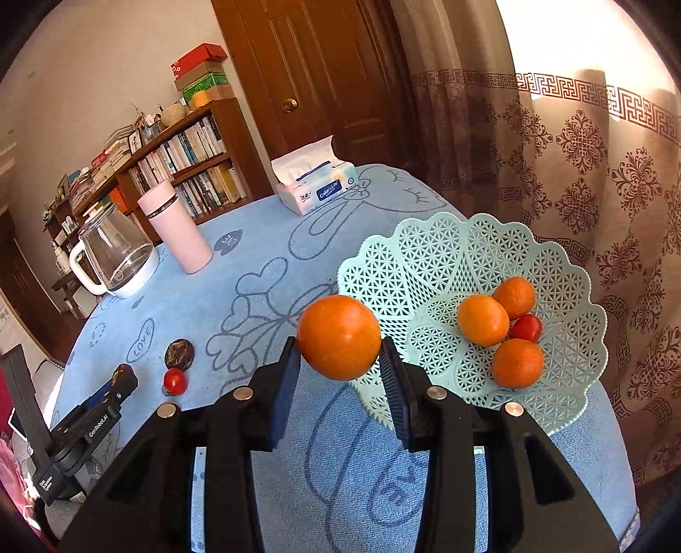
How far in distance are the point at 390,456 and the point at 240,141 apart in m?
1.303

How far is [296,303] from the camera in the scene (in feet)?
0.913

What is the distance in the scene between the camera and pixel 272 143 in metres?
1.175

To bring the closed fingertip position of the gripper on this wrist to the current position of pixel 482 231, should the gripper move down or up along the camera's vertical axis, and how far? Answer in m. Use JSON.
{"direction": "up", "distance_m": 0.083}

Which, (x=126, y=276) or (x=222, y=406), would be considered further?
(x=126, y=276)

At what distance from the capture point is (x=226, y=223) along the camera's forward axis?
0.504 meters

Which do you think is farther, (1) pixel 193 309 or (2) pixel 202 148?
(2) pixel 202 148

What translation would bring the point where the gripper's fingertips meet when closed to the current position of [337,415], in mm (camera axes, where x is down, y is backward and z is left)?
(66, -48, 1)

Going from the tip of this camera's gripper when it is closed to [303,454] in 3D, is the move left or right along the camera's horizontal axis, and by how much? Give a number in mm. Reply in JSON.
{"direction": "left", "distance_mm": 26}

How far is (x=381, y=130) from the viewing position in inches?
43.34

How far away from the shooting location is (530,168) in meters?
0.501

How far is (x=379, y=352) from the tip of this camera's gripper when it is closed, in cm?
2.5

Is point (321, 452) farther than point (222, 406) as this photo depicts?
Yes

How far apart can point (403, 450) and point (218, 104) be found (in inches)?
49.98

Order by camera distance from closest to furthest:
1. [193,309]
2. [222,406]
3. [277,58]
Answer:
[222,406] < [193,309] < [277,58]

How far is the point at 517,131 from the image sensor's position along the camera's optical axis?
0.570 m

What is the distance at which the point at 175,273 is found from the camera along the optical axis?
421 millimetres

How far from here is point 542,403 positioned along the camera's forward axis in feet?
0.376

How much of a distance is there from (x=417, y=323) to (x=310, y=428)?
4.86 inches

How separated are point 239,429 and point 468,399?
0.160 metres

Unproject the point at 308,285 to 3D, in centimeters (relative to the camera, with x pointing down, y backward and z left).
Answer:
(0.8, -29.3, 3.2)

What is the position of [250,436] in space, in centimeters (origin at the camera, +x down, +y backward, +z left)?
(4.5, -6.2, 2.5)

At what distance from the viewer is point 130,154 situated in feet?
3.242

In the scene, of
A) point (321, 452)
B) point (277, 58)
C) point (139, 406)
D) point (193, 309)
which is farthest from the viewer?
point (277, 58)

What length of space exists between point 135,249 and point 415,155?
1216 mm

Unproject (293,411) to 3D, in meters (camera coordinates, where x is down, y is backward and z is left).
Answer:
(0.106, -0.188, 0.035)

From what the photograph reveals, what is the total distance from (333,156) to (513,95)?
0.625 metres
